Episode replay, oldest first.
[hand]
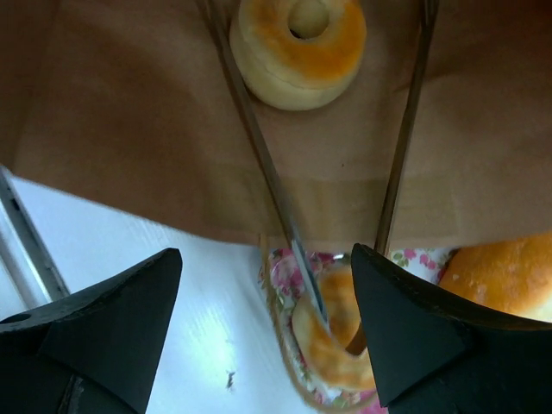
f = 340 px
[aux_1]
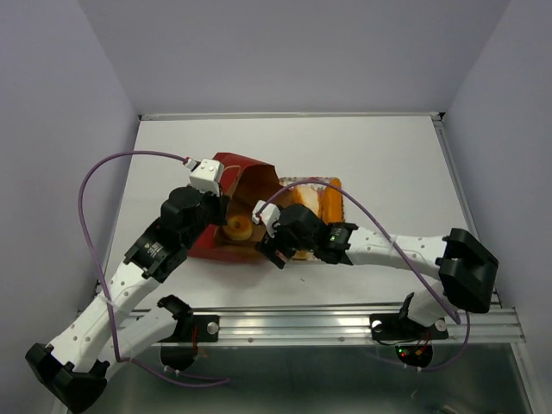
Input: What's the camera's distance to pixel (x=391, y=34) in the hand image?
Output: about 0.220 m
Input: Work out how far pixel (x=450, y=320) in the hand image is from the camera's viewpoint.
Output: about 0.069 m
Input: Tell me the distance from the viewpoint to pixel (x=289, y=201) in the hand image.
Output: about 0.203 m
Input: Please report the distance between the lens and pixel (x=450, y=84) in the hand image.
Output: about 0.206 m
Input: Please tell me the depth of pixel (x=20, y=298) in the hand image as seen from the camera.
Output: about 0.234 m
